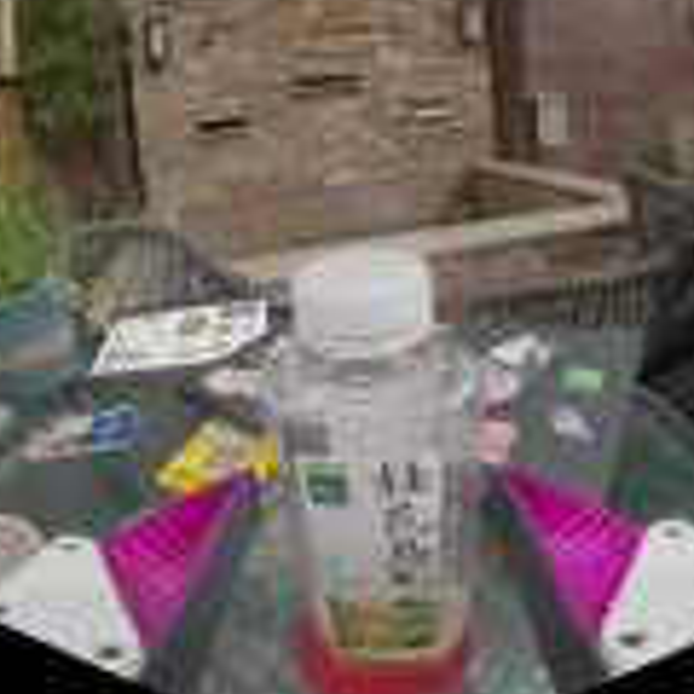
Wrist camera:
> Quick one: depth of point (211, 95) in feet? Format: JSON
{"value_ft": 9.5}
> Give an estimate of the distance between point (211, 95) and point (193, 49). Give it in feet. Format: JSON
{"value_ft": 1.1}
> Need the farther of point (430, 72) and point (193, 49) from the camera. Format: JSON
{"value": "point (430, 72)"}
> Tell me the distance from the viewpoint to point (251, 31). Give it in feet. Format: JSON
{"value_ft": 9.2}
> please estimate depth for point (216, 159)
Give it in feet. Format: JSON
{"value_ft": 10.1}
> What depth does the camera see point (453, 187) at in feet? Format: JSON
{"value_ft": 11.5}
